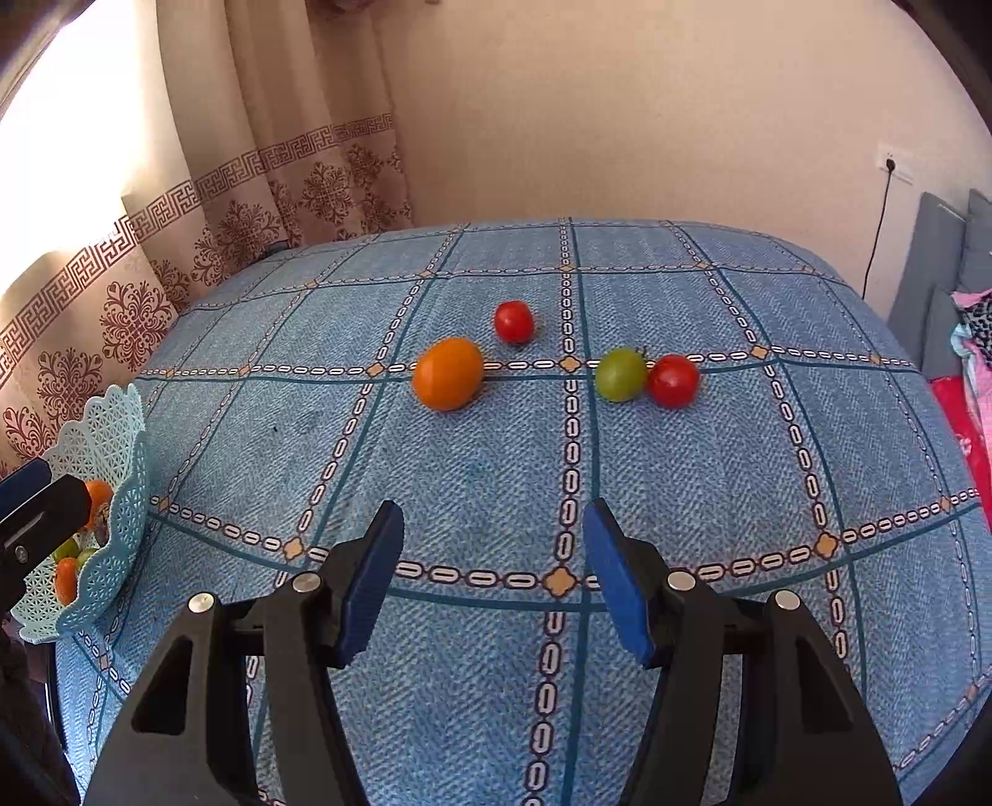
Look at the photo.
Is the width of the red tomato at <513, 322> smaller than 0.05 m?
Yes.
in the picture, is the red tomato at <513, 322> down or up relative to the blue checked cloth at <496, 472>?
Up.
